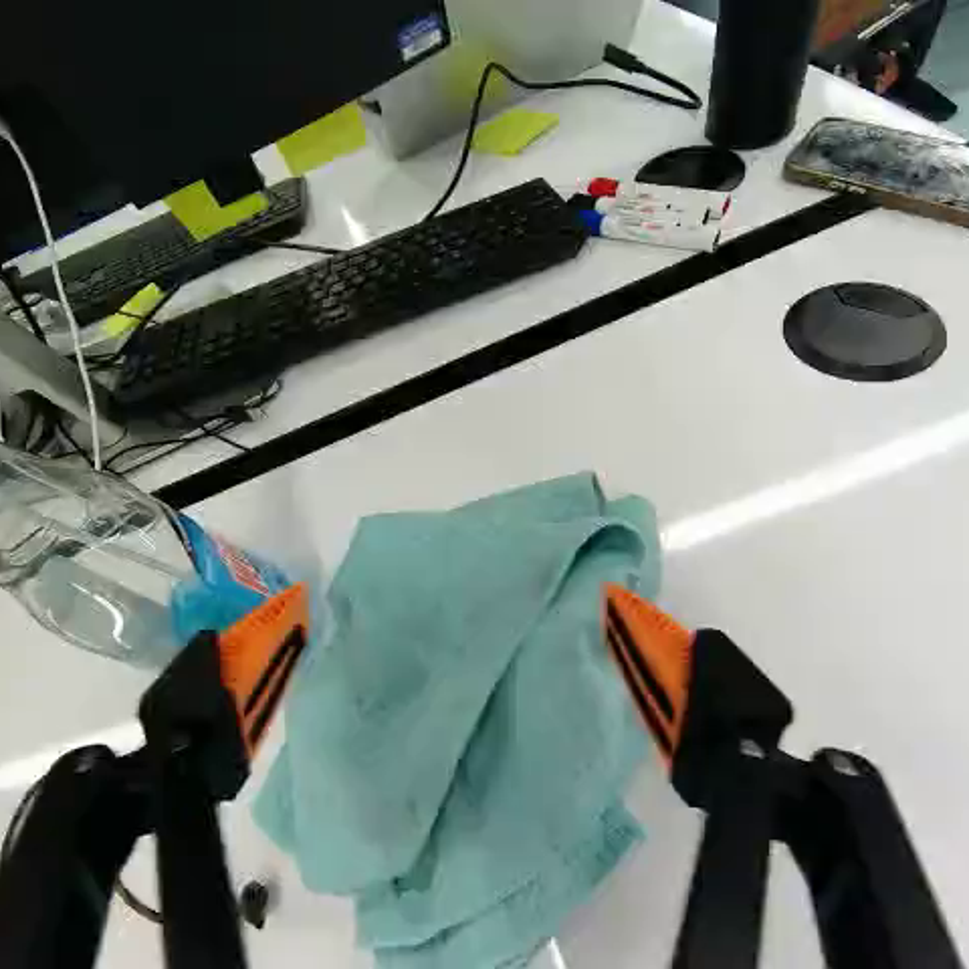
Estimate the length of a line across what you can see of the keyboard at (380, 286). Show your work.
True span ~ 43.9 cm
Opposite edges: (108, 391), (571, 213)
Apparent span = sqrt((571 - 108)**2 + (391 - 213)**2) = 496 px
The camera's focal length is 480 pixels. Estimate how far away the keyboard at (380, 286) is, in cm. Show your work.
Distance = focal length * true span / apparent span = 480 * 43.9 / 496 = 42.5 cm
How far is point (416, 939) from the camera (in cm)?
19.0
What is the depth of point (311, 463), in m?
0.39
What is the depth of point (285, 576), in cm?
33.1
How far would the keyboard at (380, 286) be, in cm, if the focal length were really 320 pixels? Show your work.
Distance = focal length * true span / apparent span = 320 * 43.9 / 496 = 28.3 cm
